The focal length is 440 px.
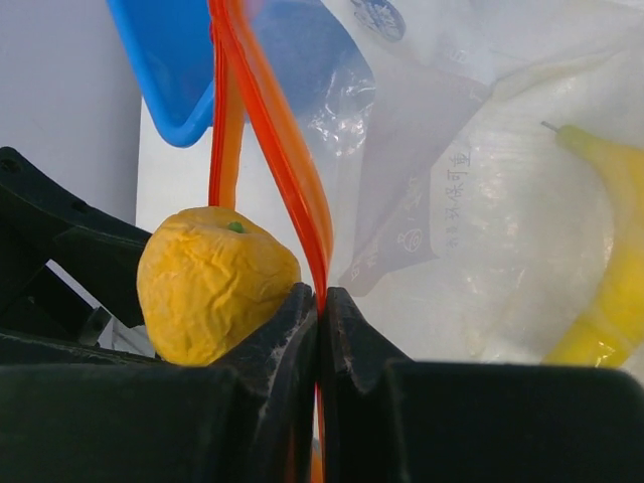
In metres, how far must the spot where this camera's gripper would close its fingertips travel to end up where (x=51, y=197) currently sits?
0.131

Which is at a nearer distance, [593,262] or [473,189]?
[593,262]

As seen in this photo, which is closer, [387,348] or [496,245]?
[387,348]

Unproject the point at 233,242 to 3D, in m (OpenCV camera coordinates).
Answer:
(-0.028, 0.000, 0.137)

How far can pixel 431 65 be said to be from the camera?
12.99 inches

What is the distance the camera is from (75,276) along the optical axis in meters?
0.201

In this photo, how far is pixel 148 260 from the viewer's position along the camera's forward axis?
0.470ft

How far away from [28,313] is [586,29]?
340 mm

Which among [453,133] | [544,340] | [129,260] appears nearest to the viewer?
[129,260]

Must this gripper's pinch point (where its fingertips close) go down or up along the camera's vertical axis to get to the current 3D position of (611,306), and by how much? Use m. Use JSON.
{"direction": "down", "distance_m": 0.023}

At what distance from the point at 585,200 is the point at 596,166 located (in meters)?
0.022

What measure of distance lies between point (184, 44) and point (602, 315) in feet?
1.376

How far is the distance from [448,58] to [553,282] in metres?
0.178

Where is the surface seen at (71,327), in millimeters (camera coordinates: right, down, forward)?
(-121, 42, 210)

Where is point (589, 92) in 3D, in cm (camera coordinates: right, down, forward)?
(16.6, -9.3, 26.5)

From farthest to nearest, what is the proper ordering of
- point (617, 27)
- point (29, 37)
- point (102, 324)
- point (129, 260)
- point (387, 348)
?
point (29, 37)
point (617, 27)
point (102, 324)
point (129, 260)
point (387, 348)

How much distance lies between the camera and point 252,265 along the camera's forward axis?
135 millimetres

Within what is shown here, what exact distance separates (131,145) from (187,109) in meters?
0.334

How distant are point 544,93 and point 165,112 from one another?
11.29 inches

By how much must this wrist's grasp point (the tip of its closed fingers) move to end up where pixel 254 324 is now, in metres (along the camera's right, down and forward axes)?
(-0.020, 0.008, -0.017)

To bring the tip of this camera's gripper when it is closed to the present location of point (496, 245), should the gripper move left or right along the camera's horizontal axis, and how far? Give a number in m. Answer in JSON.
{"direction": "right", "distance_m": 0.128}

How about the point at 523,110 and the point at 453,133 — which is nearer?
the point at 523,110

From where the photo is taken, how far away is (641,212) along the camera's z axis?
0.252 meters

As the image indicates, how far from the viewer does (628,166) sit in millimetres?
254

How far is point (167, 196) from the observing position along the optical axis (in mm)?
594

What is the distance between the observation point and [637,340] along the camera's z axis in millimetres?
261

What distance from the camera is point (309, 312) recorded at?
4.69 inches
